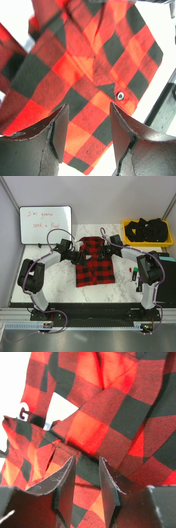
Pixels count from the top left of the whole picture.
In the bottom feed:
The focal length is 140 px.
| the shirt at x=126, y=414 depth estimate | 156 mm |
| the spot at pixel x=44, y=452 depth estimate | 186 mm |
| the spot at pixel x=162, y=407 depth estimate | 145 mm |
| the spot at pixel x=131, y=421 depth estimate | 155 mm |
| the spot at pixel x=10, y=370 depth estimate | 263 mm |
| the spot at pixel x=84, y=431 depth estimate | 168 mm |
